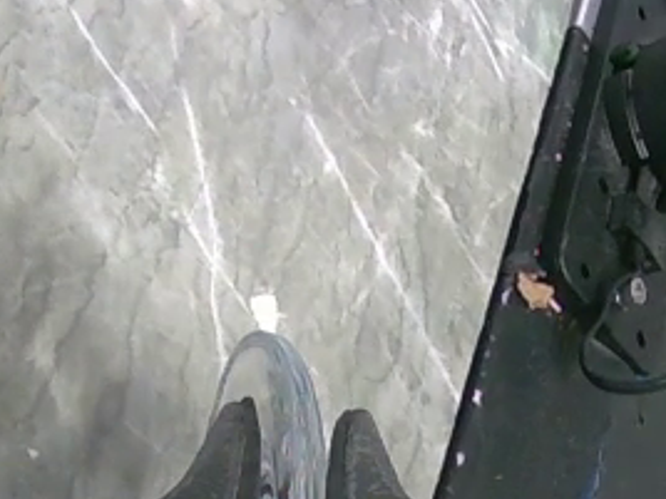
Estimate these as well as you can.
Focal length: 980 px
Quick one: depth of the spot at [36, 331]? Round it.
19 cm

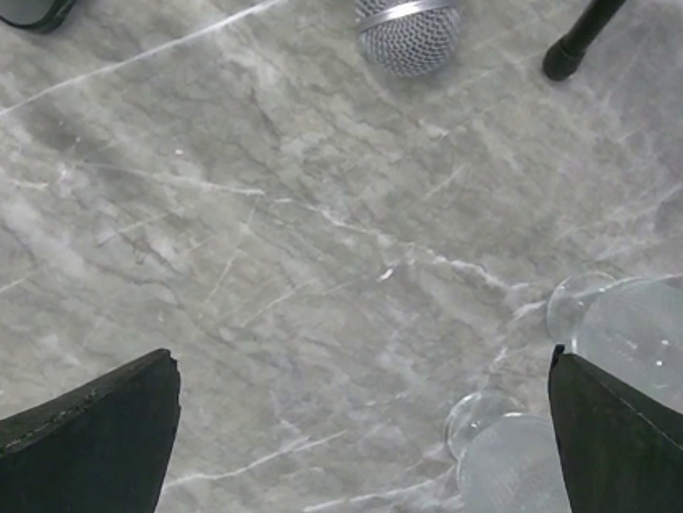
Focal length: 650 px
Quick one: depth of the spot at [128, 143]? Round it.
33 cm

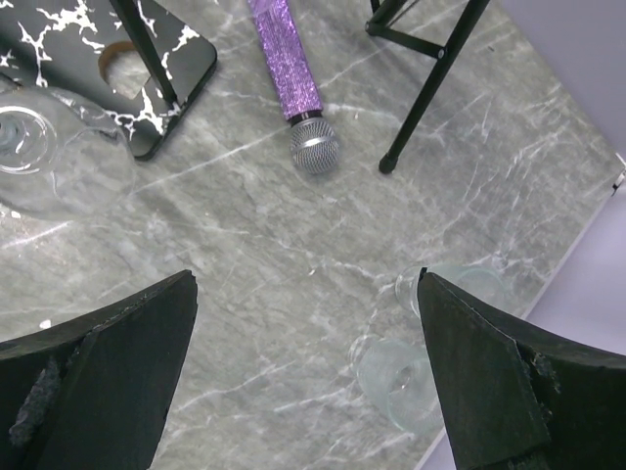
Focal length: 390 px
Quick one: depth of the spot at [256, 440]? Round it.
42 cm

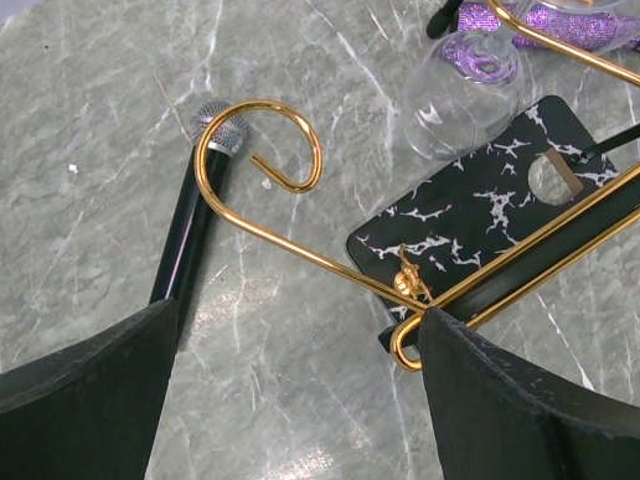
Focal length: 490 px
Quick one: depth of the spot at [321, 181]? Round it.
48 cm

